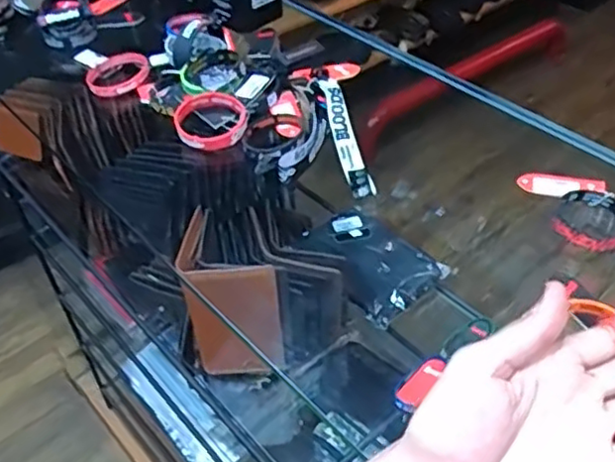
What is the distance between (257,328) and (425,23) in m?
2.056

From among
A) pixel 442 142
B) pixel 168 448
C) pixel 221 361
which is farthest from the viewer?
pixel 442 142

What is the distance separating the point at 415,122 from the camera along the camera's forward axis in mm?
2572

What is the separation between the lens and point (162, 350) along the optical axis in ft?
3.683

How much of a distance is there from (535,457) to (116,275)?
1.100m

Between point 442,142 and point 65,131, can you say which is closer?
point 65,131

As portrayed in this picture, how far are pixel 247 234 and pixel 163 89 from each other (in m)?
0.192

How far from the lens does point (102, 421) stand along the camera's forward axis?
167.2 cm

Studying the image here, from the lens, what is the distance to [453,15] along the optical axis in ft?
8.533

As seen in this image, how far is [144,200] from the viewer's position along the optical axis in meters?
0.959

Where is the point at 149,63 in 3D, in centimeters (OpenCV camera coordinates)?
(-18.1, -19.1, 74.5)

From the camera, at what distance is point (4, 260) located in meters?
2.085

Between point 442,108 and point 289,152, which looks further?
point 442,108

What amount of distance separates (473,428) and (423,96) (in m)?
2.303

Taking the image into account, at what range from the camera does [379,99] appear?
2239 mm

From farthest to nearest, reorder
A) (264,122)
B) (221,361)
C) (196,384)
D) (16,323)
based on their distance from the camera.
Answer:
(16,323) → (196,384) → (221,361) → (264,122)

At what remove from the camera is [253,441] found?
3.505ft

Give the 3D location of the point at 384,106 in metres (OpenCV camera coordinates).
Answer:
(0.278, -0.445, 2.309)

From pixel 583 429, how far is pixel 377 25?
2326 millimetres

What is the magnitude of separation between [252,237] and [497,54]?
230.5 cm

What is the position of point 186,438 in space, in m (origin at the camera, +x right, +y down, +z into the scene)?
(-0.200, 0.345, 1.080)

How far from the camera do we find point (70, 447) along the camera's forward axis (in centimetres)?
164.7

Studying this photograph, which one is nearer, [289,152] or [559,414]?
[559,414]
